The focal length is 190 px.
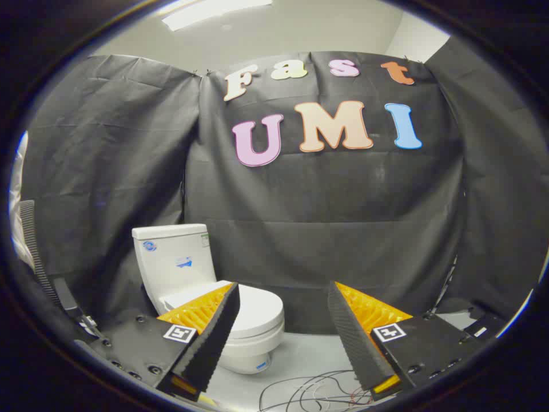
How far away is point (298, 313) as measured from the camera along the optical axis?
2.790 feet

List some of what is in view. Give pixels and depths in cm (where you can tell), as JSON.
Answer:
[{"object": "ribbed dark strip", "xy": [33, 252]}, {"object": "tank", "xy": [175, 260], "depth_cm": 68.3}, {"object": "small square marker", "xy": [179, 333]}, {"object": "lid", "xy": [255, 309], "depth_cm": 51.0}, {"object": "black cloth wall", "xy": [318, 217], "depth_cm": 85.8}]

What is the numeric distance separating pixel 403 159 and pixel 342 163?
12.18 inches

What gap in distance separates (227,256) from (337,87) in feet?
4.088

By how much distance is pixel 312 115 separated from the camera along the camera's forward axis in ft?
2.705

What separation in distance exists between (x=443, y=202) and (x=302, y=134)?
824mm

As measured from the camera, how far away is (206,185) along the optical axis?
104.5 cm

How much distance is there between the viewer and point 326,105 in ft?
2.642

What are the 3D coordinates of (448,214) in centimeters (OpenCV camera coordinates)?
(86.2, 3.5, 63.0)

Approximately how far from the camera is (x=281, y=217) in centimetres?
91.4

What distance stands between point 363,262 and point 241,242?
635 millimetres

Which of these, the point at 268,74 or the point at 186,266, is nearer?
the point at 186,266

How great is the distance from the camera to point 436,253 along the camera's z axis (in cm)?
64.4

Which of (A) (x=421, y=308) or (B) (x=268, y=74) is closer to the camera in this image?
(A) (x=421, y=308)

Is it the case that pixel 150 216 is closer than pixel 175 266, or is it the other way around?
pixel 175 266

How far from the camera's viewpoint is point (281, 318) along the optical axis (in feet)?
1.613

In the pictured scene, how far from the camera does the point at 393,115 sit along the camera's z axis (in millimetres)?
707

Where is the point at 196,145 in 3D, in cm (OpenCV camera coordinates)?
(-50.8, -45.2, 108.0)
